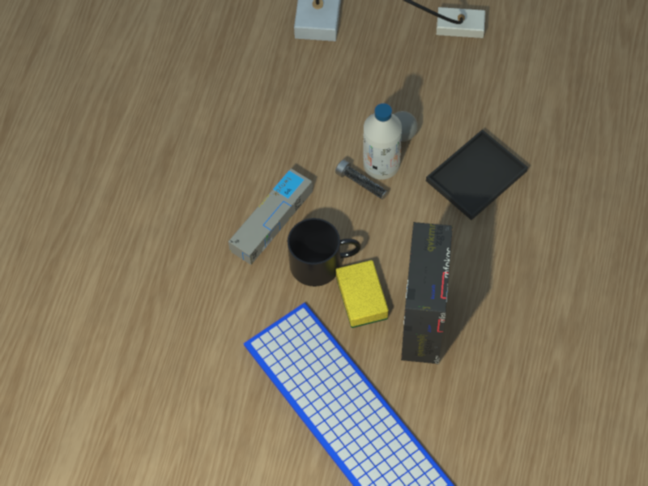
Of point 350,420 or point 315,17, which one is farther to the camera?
point 315,17

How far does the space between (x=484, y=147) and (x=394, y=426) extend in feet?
1.905

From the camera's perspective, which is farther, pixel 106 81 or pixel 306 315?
pixel 106 81

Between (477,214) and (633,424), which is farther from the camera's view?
(477,214)

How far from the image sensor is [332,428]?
221.7 cm

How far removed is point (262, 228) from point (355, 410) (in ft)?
1.225

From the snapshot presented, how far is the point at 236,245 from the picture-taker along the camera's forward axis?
7.732ft

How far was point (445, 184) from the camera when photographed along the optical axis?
96.41 inches

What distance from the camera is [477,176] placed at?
245.5cm

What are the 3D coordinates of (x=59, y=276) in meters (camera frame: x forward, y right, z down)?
(2.379, -0.470, 0.060)

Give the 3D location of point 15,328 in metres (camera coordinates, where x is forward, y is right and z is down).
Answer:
(2.332, -0.537, 0.149)

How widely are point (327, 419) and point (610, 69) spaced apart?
35.27 inches

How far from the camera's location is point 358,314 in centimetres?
229.1

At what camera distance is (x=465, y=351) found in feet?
7.525

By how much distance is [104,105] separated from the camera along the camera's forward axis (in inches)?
100.43

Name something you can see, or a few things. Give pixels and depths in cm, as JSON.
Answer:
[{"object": "box", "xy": [270, 216], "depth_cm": 238.3}, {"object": "keyboard", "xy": [341, 404], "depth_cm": 223.6}]

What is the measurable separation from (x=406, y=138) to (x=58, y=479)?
0.868 m

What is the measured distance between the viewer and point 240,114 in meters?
2.535
